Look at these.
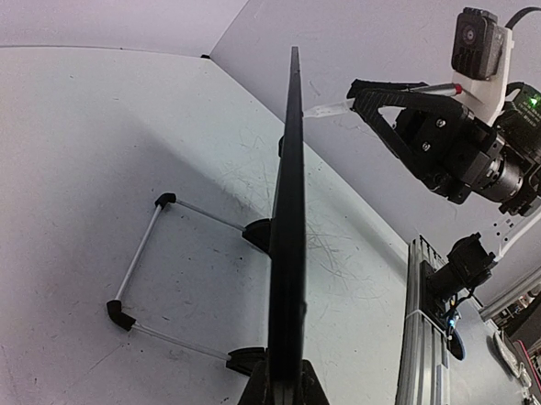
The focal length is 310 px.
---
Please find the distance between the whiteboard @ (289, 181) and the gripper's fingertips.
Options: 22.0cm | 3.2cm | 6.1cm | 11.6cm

6.1cm

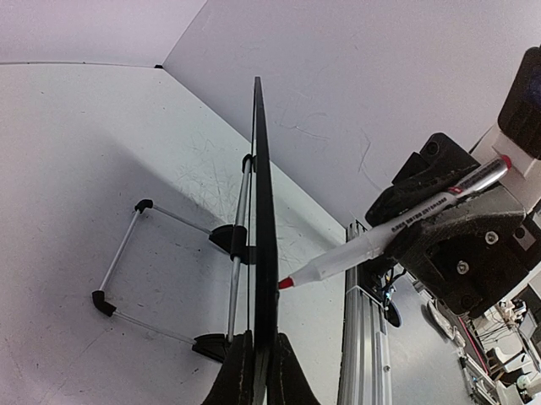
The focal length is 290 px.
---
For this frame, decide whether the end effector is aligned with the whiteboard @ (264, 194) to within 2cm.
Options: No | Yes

No

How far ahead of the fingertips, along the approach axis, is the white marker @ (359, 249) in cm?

1.3cm.

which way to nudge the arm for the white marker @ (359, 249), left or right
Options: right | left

right

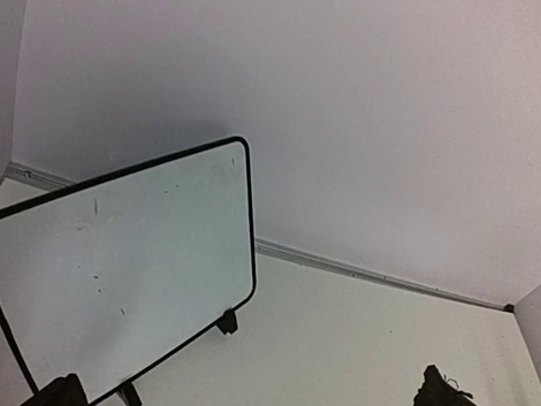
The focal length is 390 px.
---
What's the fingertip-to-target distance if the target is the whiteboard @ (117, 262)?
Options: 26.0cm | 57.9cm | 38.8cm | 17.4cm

26.0cm

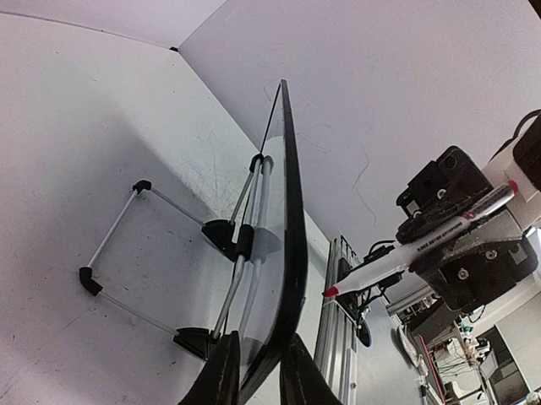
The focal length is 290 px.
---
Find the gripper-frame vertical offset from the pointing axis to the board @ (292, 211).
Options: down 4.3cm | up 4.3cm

up 4.3cm

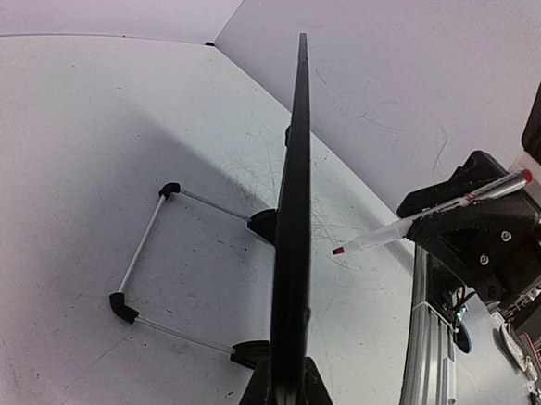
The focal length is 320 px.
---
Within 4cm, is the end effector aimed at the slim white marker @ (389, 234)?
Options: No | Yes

No

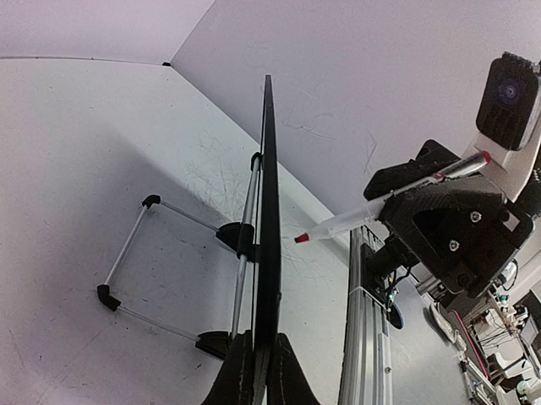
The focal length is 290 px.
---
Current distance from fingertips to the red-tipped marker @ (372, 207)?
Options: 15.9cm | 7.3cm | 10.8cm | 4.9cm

7.3cm

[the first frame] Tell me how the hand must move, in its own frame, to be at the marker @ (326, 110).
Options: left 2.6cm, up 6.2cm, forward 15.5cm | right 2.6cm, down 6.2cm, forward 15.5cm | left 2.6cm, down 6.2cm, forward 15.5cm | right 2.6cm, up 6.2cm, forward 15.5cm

right 2.6cm, up 6.2cm, forward 15.5cm

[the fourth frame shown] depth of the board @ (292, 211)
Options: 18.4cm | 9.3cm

9.3cm

